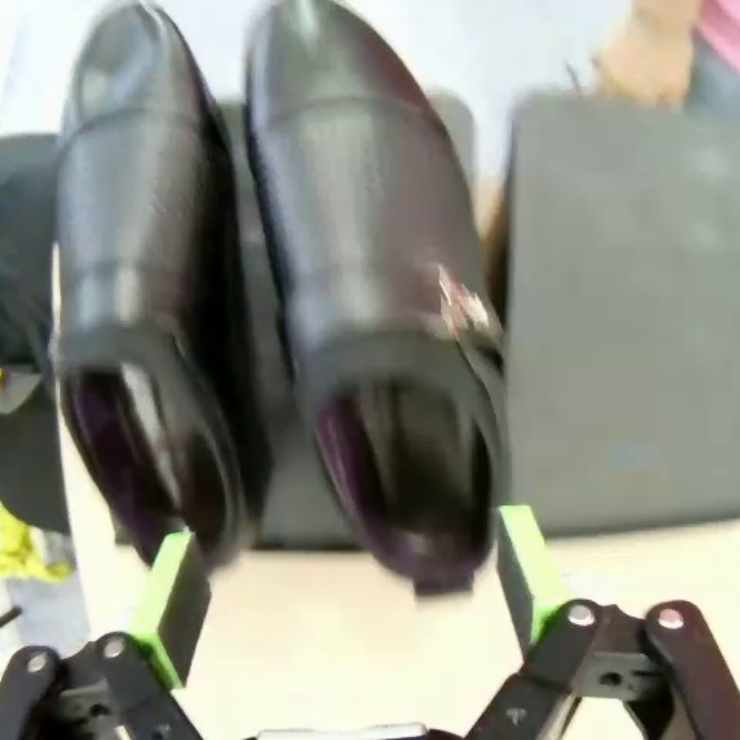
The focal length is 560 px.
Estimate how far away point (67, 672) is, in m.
0.092
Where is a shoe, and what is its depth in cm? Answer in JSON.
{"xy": [392, 327], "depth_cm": 17.6}
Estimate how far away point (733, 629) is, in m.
0.358
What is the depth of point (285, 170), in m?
0.198
